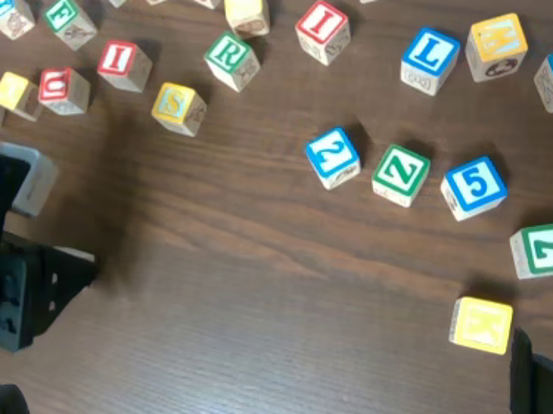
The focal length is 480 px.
### If the gripper moved sideways into the yellow block at <497, 33>, which side of the gripper, right or left, would lead into the contact, as the camera sees it?
Right

### Turning the photo upside down by flipping it top to bottom, on which side would the blue-faced cube at <474, 187> appear, right or left?
Right

### Suppose the picture is drawn on a screen starting at its top row. Which shows up first, the yellow cube at <481, 326> or the yellow block at <497, 33>?
The yellow block

### When a scanner sweeps this picture from top to bottom, does it reach the yellow cube at <481, 326> earlier than the yellow block at <497, 33>?
No

### Should the operator aim the camera further right or left to frame the yellow block at <497, 33> in the middle?
Right

